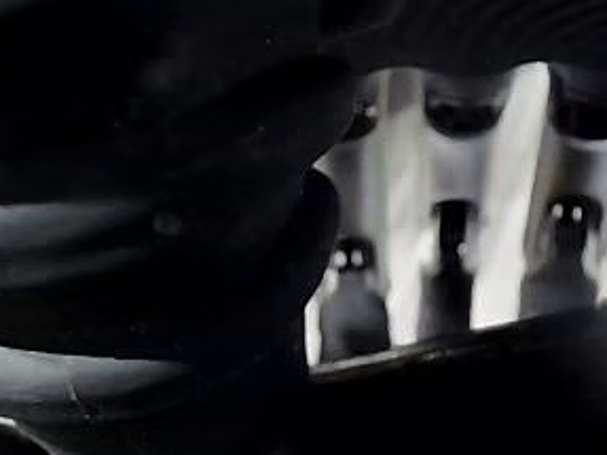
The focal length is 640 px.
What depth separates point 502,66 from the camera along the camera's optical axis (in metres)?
0.08

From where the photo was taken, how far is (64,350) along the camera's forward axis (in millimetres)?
63

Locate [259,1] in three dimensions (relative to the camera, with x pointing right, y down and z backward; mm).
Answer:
(-3, -16, -50)

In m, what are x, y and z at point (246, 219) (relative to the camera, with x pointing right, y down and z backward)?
(-0.005, -0.001, -0.061)

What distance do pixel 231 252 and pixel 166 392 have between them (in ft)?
0.05

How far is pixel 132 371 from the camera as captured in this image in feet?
0.21

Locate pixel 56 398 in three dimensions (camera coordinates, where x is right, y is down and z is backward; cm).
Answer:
(-2.4, 1.7, -6.3)

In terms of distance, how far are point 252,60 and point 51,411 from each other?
0.129 ft

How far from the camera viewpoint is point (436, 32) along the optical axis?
75mm

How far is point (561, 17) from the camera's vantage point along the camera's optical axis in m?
0.07

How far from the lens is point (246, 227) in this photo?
6.2 cm

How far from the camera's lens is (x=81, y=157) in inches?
2.01

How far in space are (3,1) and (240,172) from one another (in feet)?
0.07

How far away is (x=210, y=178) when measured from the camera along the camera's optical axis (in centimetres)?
5.6

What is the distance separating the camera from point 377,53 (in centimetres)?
7.9
